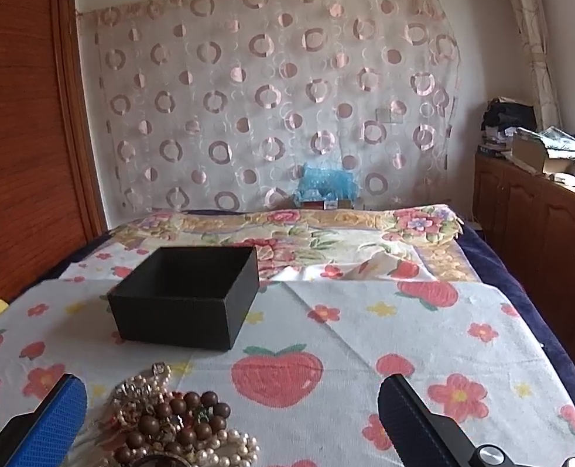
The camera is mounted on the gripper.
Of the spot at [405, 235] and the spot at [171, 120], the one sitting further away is the spot at [171, 120].
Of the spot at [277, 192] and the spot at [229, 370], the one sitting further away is the spot at [277, 192].
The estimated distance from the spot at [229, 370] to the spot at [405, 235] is 116 cm.
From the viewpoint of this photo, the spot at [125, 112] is 212 cm away.
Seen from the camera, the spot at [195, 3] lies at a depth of 188 cm.
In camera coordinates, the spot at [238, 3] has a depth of 187 cm.
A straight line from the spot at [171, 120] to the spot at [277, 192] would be 82 cm long.
